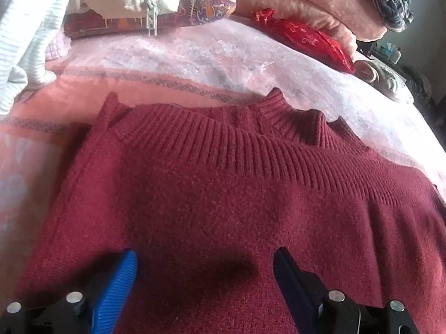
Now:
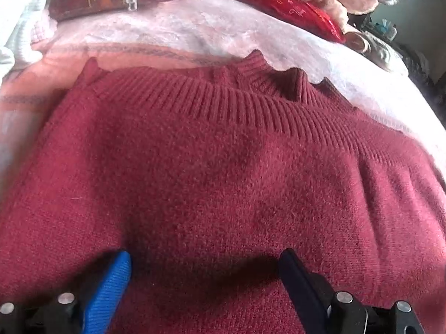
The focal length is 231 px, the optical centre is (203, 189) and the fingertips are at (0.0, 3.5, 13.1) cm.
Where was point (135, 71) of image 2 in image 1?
[157, 111]
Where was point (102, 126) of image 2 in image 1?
[128, 177]
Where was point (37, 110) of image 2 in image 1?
[54, 142]
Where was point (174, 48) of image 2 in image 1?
[194, 81]
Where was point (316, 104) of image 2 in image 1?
[333, 148]
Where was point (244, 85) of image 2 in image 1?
[266, 129]
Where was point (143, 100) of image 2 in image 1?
[169, 147]
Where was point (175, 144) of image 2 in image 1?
[208, 199]
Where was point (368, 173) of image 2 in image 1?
[377, 216]
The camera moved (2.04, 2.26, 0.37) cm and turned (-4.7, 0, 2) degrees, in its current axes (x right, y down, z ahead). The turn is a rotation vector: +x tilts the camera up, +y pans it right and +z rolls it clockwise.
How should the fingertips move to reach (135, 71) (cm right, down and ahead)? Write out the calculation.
In image 1: (157, 111)
Lens distortion: too large to triangulate
Depth ≈ 17.3 cm
Right of the camera ≈ -5.9 cm
Down from the camera ≈ -10.1 cm
Offset = (right, down, depth) - fingertips = (-5.9, -10.1, 17.3) - (0.0, 3.5, 13.1) = (-5.9, -13.6, 4.2) cm
Between the fingers? no
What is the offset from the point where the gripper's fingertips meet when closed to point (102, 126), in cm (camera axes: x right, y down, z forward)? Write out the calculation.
In image 1: (128, 177)
Lens distortion: too large to triangulate
Depth ≈ 13.9 cm
Right of the camera ≈ -6.8 cm
Down from the camera ≈ -4.2 cm
Offset = (right, down, depth) - fingertips = (-6.8, -4.2, 13.9) - (0.0, 3.5, 13.1) = (-6.8, -7.7, 0.8) cm
Between the fingers? no
